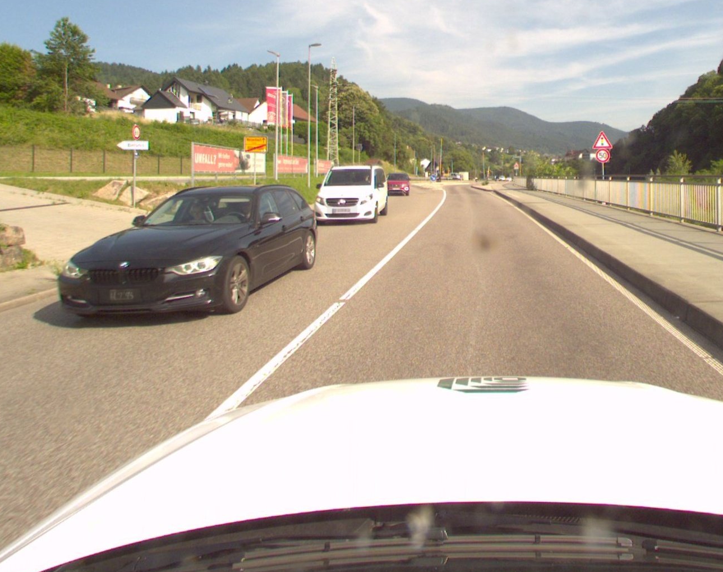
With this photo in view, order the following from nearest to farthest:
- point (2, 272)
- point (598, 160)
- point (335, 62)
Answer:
point (2, 272)
point (598, 160)
point (335, 62)

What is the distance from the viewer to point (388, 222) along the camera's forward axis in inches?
675

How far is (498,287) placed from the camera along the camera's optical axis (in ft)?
23.4

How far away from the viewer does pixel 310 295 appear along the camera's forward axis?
7.33 meters

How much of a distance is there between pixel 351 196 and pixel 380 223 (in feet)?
4.30

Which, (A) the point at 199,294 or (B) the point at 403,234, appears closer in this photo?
(A) the point at 199,294

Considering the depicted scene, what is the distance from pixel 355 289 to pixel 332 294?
0.36m

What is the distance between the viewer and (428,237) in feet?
42.2

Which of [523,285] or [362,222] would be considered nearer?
[523,285]

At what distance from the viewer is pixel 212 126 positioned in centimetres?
8168

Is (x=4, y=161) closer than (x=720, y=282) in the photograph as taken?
No

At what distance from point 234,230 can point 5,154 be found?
5026cm

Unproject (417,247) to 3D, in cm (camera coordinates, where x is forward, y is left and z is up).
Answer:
(1109, -119, 75)

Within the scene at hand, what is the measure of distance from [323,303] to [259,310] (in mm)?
703

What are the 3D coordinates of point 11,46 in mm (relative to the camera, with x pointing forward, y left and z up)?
(64265, 37165, 26010)

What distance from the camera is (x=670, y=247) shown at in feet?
27.7

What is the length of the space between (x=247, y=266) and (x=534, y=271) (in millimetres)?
4129

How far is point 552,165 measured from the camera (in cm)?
4360

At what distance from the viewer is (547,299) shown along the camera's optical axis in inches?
250

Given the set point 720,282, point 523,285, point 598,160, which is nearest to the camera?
point 720,282

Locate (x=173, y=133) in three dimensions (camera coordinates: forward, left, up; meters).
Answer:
(70.80, 22.39, 18.65)

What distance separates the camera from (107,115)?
65.8 m

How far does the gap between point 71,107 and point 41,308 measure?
2543 inches
